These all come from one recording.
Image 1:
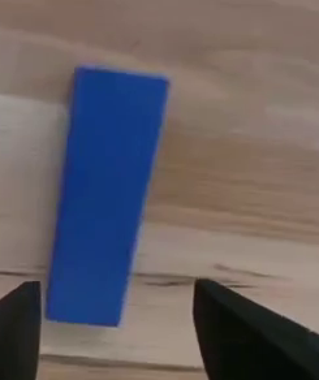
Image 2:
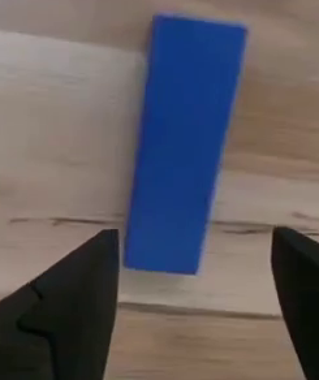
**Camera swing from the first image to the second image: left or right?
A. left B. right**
A

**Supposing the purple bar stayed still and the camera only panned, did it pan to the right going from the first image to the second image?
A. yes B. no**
B

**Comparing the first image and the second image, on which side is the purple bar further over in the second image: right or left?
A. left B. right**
B

